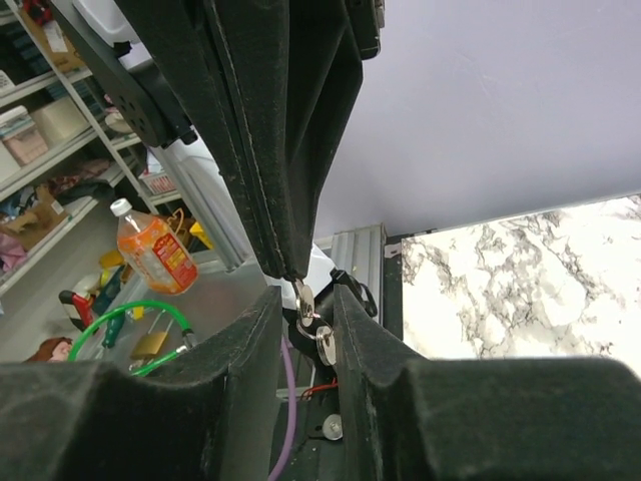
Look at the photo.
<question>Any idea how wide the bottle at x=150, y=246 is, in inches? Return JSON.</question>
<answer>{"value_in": 4.0}</answer>
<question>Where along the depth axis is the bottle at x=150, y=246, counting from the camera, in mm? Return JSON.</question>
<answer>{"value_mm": 692}</answer>
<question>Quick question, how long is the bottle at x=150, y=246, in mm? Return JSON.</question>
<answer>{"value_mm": 203}</answer>
